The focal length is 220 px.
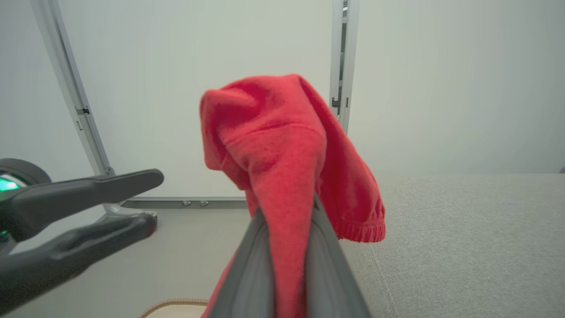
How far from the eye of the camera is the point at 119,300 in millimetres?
625

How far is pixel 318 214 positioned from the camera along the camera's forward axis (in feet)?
0.246

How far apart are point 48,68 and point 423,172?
4.497 ft

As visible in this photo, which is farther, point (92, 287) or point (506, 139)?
point (506, 139)

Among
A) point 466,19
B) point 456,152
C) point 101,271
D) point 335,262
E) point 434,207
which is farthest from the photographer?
point 456,152

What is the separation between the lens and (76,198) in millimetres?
117

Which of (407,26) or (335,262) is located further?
(407,26)

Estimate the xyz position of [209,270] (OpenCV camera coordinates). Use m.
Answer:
(-0.237, 0.366, 0.713)

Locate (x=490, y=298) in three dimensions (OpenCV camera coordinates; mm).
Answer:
(237, 158, 233)

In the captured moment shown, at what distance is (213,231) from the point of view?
88.0 centimetres

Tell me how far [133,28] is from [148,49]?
8.0 cm

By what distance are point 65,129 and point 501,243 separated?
114.9 cm

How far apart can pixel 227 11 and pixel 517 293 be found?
909 mm

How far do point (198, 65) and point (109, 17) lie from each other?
0.337m

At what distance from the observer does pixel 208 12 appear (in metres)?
0.700

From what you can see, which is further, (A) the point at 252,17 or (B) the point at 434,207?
(A) the point at 252,17

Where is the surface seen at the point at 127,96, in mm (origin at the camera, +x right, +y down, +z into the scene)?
(-591, -244, 819)

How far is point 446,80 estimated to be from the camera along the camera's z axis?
2.396 ft

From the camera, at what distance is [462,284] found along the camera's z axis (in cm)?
25.6

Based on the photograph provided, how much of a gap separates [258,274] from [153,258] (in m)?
0.901

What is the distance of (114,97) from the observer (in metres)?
0.822

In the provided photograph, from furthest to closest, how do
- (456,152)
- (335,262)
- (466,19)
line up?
(456,152)
(466,19)
(335,262)

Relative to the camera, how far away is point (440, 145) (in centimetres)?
81.7
